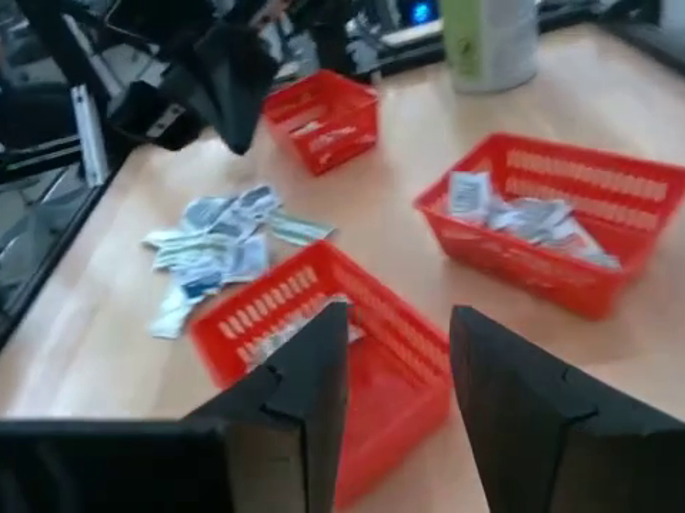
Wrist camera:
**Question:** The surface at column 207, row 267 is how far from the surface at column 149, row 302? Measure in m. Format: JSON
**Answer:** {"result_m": 0.062}

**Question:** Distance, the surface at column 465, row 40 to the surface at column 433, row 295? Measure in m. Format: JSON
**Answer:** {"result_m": 0.327}

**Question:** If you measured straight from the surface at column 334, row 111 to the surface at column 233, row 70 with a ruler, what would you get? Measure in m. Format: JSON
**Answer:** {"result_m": 0.294}

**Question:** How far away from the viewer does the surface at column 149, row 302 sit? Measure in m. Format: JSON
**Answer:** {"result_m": 0.425}

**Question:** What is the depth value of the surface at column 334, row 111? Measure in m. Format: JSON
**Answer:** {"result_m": 0.593}

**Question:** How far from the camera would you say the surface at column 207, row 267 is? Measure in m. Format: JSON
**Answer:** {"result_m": 0.425}

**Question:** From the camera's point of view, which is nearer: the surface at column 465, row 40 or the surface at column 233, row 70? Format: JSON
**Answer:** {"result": "surface at column 233, row 70"}

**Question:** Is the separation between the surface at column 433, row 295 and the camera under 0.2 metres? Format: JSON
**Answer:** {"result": false}

